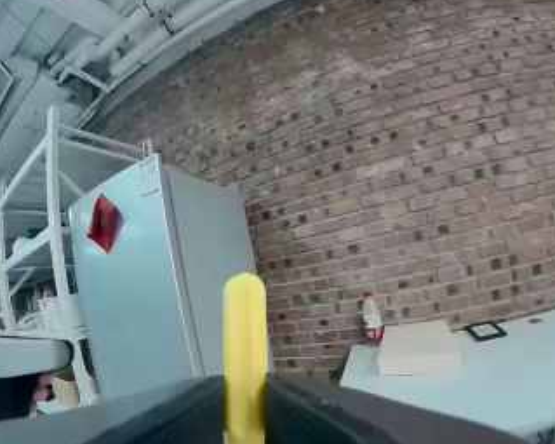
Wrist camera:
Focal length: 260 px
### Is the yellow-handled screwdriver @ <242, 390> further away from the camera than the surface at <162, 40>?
No.

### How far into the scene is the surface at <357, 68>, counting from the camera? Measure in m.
I'd say 1.109 m.

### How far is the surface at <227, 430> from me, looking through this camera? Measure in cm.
I'd say 9.4 cm.

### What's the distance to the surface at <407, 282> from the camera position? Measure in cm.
That's 99.0 cm.

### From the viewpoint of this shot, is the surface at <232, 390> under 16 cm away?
Yes.

